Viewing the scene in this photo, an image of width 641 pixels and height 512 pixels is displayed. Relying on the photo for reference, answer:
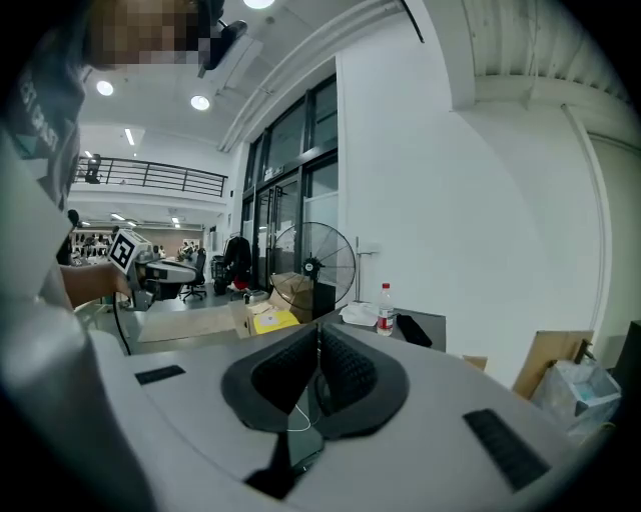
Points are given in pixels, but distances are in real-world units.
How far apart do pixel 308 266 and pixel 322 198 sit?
3.908 feet

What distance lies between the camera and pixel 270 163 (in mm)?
3210

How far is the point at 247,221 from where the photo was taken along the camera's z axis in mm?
3875

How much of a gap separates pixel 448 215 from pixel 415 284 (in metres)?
0.54

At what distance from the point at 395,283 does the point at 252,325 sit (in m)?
1.54

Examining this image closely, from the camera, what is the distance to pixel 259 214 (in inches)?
132.10

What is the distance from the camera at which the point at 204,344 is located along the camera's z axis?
4.653ft

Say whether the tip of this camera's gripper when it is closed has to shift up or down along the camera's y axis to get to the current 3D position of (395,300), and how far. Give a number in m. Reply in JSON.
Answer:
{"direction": "down", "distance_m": 0.330}

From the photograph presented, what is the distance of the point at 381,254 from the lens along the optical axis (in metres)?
1.18

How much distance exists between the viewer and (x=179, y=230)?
16.593 feet

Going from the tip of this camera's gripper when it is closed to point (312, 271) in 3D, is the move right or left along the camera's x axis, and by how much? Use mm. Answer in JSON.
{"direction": "left", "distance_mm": 62}

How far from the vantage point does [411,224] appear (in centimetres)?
102.0

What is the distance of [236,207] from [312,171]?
2.82 m

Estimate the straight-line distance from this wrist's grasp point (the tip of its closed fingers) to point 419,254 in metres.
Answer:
1.14

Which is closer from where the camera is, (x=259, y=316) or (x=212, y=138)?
(x=259, y=316)

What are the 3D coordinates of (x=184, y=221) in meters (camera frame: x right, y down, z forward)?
(-5.664, -1.276, 4.994)

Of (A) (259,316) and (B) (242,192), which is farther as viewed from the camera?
(B) (242,192)

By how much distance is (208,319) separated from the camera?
2047 mm

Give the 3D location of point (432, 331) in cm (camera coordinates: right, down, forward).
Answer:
(48.9, 35.0, 53.3)

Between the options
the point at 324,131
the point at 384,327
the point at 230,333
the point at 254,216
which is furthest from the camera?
the point at 254,216

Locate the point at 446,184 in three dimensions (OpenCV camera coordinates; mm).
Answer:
(880, -476, 833)

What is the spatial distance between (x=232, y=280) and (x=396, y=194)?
3.53m

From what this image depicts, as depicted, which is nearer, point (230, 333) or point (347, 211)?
point (347, 211)

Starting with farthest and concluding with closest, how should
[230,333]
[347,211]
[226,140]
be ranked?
[226,140], [230,333], [347,211]

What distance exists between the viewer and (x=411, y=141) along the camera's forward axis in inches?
37.80

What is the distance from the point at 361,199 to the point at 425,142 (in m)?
0.72

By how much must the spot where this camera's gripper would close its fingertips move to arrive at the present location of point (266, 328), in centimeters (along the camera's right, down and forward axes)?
(-44.2, 58.5, 103.8)
